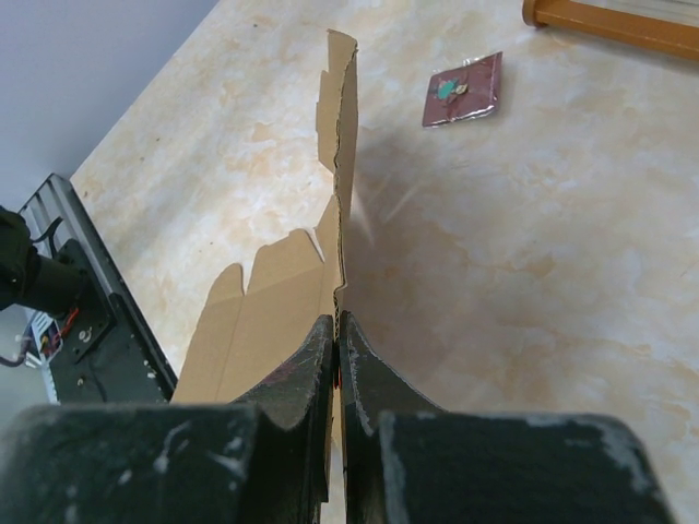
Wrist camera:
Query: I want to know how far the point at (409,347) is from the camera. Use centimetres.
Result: 31.6
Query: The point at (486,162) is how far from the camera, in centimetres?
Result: 34.7
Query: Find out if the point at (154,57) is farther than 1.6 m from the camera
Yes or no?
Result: No.
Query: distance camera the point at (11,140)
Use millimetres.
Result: 667
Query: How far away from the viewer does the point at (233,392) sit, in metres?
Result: 0.368
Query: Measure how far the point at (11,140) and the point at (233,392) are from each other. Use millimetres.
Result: 609
